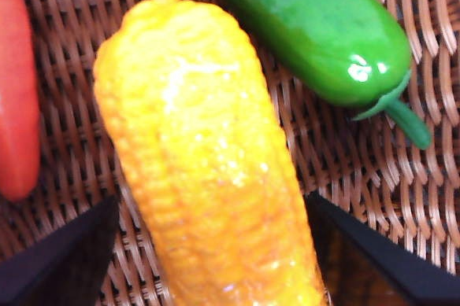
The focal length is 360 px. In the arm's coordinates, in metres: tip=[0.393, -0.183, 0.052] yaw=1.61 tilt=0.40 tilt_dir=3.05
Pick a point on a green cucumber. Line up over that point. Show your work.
Green cucumber: at (303, 15)
Going straight down, the gripper lands at: (216, 203)
Gap right in the image ≈ 0.025 m
Gap up in the image ≈ 0.059 m
Image right, in the arm's axes = (cos(yaw), sin(yaw)) = (cos(1.61), sin(1.61)) = (-0.039, 0.999)
Image up, in the arm's axes = (-sin(yaw), cos(yaw)) = (-0.999, -0.039)
Move = gap right × image right + gap up × image up = 0.025 × (-0.039, 0.999) + 0.059 × (-0.999, -0.039) = (-0.060, 0.023) m
New position = tip + move = (0.393, -0.183) + (-0.060, 0.023) = (0.333, -0.160) m
Distance to move = √((-0.060)² + 0.023²) = 0.064 m
Lined up to begin with (within 0.02 m)? 0.064 ≥ 0.02, so no
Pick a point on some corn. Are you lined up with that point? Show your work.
Corn: at (200, 156)
Going straight down, the gripper lands at: (216, 203)
Gap right in the image ≈ -0.005 m
Gap up in the image ≈ 0.019 m
Image right, in the arm's axes = (cos(yaw), sin(yaw)) = (cos(1.61), sin(1.61)) = (-0.039, 0.999)
Image up, in the arm's axes = (-sin(yaw), cos(yaw)) = (-0.999, -0.039)
Move = gap right × image right + gap up × image up = -0.005 × (-0.039, 0.999) + 0.019 × (-0.999, -0.039) = (-0.019, -0.006) m
New position = tip + move = (0.393, -0.183) + (-0.019, -0.006) = (0.374, -0.189) m
Distance to move = √((-0.019)² + (-0.006)²) = 0.01992 m
Lined up (within 0.02 m)? 0.01992 < 0.02, so yes
